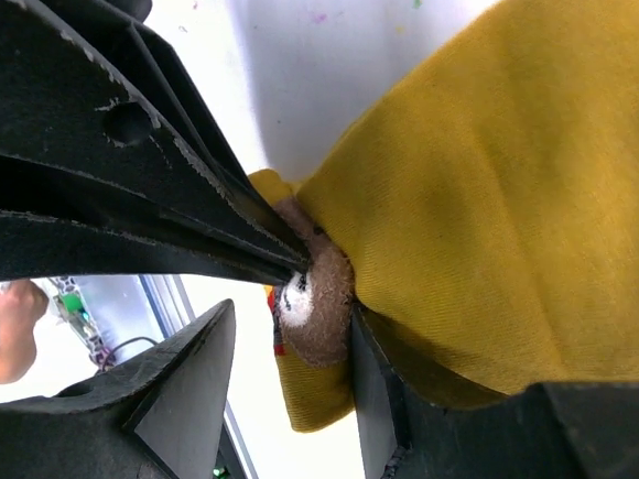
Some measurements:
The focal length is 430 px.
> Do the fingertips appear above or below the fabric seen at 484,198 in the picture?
below
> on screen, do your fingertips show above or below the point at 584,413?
above
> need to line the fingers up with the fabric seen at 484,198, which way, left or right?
right
